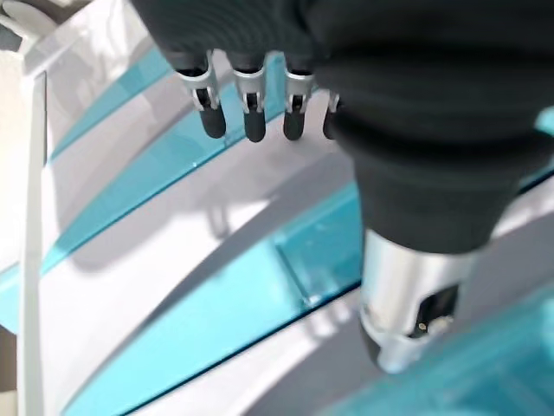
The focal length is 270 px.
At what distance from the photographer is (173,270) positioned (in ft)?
0.641

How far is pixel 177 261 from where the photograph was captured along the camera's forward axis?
0.196 m

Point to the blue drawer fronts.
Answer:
[199, 321]
